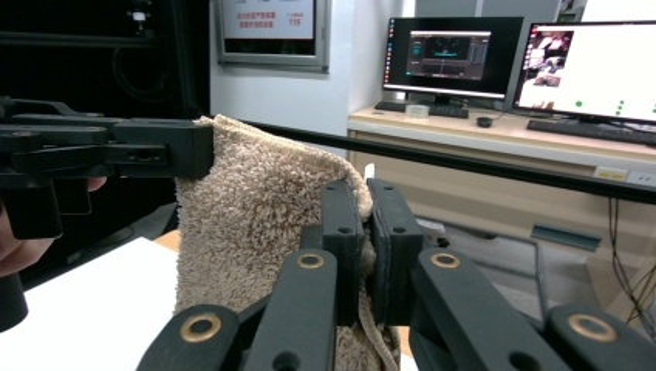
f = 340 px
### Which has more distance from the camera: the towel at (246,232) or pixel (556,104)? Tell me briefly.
Comparing pixel (556,104) with the towel at (246,232), the object at greater depth is pixel (556,104).

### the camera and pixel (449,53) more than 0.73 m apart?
Yes.

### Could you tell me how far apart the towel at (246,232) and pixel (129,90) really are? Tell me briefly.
A straight line from the towel at (246,232) to pixel (129,90) would be 1.54 m long.

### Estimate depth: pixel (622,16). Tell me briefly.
The distance between the lens and pixel (622,16) is 1.36 m.

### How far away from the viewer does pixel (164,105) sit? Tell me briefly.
From the lens, pixel (164,105) is about 1.55 m away.

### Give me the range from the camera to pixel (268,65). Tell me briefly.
From the lens, pixel (268,65) is about 1.56 m away.

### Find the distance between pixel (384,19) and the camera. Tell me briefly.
Pixel (384,19) sits 1.61 m from the camera.

